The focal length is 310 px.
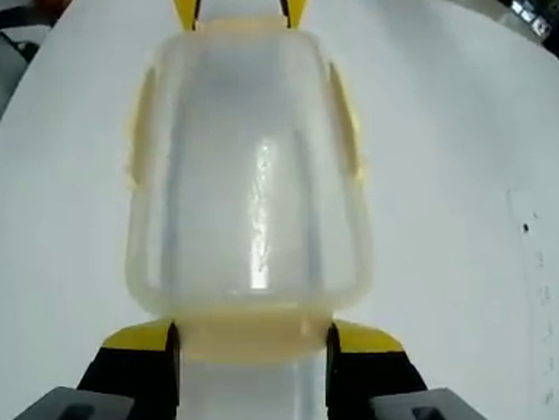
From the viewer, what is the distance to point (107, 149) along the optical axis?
233mm

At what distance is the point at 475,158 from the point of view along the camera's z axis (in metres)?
0.295

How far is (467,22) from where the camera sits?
0.455m

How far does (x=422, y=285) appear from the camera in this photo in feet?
0.751

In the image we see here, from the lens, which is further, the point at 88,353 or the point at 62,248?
the point at 62,248

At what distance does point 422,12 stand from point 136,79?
48.0 centimetres

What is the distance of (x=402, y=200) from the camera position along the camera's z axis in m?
0.256

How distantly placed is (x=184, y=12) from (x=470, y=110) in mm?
349

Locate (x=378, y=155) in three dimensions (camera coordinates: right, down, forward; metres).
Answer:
(0.091, -0.049, 0.271)

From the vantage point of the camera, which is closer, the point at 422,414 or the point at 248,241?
the point at 422,414

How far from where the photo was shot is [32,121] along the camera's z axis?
9.14 inches

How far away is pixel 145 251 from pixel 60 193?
0.330ft

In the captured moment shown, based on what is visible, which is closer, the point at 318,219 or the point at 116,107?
the point at 318,219

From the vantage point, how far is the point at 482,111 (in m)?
0.333

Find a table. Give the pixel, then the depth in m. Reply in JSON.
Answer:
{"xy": [45, 213], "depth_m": 0.203}

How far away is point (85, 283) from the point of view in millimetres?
190

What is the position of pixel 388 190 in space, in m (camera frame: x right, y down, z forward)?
(0.095, -0.016, 0.258)

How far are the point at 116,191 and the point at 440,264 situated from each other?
0.273m
